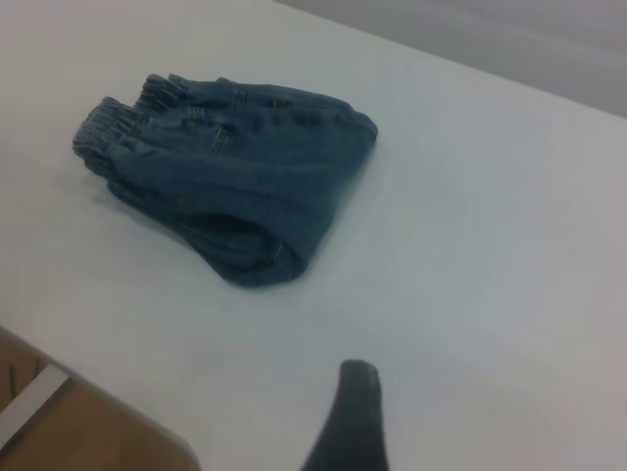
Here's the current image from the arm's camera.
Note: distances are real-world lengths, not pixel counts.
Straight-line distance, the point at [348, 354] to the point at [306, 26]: 51 centimetres.
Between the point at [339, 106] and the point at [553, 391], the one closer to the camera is the point at [553, 391].
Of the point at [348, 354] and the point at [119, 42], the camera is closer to the point at [348, 354].
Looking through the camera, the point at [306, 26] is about 83 centimetres away.
